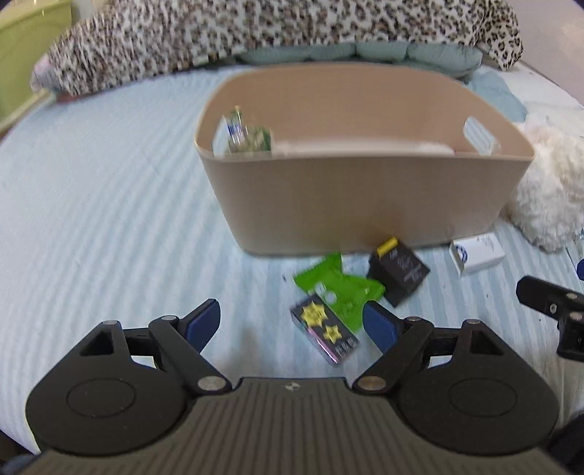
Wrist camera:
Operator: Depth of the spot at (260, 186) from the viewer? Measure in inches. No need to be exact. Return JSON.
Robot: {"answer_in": 7}
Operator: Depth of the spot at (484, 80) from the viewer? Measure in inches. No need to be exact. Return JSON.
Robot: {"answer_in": 20}
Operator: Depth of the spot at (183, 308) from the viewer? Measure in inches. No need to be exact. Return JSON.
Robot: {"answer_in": 8}
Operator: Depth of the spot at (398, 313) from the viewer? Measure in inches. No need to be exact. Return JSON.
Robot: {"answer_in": 8}
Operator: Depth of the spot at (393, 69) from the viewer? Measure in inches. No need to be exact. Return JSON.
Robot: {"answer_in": 11}
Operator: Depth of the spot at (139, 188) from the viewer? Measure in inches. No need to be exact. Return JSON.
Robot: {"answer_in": 12}
